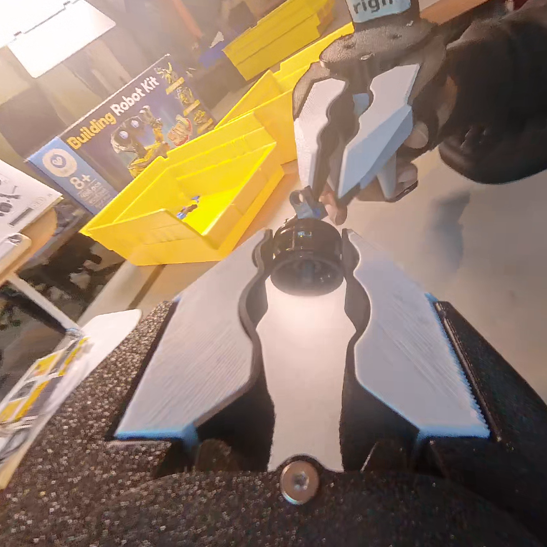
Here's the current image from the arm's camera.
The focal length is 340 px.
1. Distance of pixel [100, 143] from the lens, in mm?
Estimated at 641 millimetres.
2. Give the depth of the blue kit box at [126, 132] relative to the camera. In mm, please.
Roughly 657 millimetres.
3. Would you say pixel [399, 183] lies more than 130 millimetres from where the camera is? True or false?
True.
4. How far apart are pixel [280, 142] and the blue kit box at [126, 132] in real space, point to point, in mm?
Just about 315 millimetres.
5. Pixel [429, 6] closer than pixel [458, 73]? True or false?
False.
